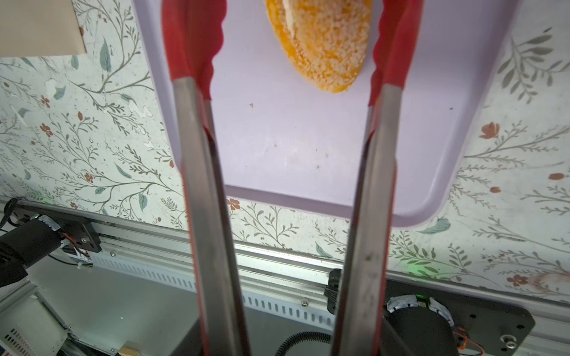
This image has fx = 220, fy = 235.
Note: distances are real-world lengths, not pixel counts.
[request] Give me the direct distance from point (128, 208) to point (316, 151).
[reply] 30.7 cm
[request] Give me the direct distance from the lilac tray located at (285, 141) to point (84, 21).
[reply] 23.0 cm
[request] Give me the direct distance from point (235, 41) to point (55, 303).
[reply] 89.0 cm
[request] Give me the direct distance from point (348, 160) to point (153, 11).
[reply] 20.9 cm
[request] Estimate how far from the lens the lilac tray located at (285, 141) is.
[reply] 20.8 cm
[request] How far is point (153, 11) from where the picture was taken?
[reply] 18.8 cm
